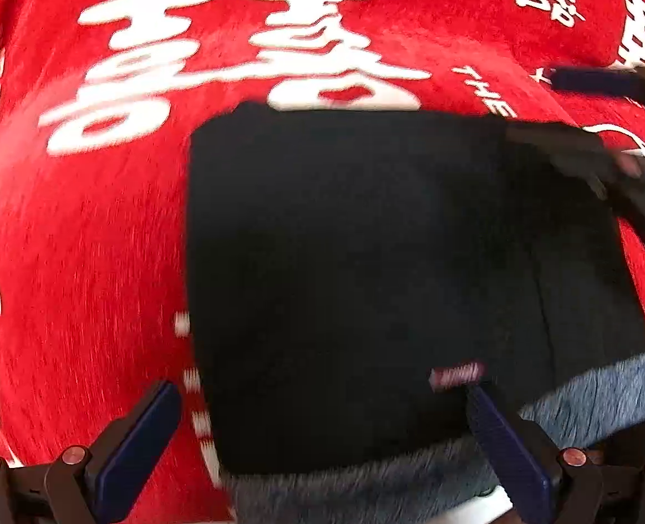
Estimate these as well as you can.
<question>What distance is pixel (148, 284) from the camera at? Give it in inches.</question>
<answer>7</answer>
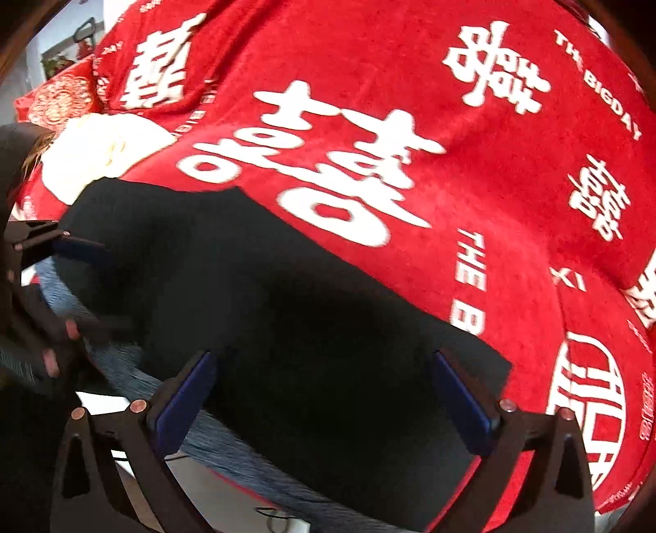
<question>What distance is pixel (467, 134) from the camera at? Give it in inches.</question>
<answer>12</answer>
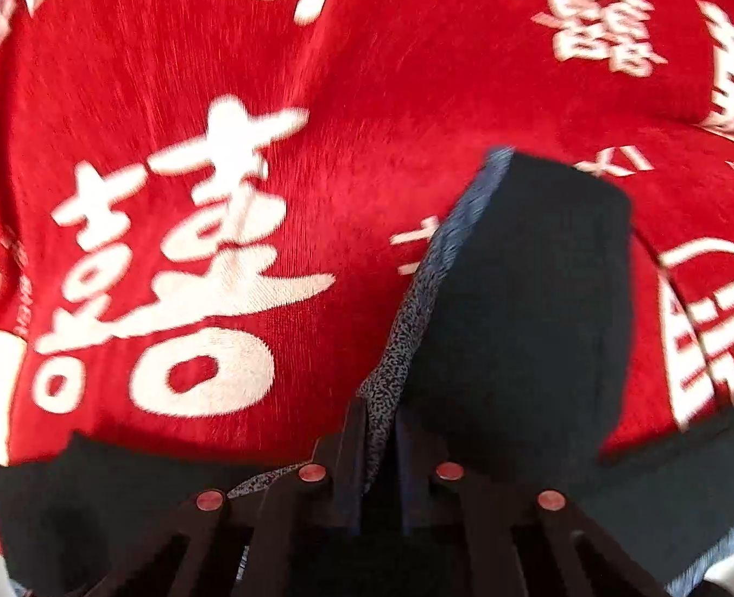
<question>What distance is pixel (573, 300) from the camera at? Give it in inches.</question>
<answer>7</answer>
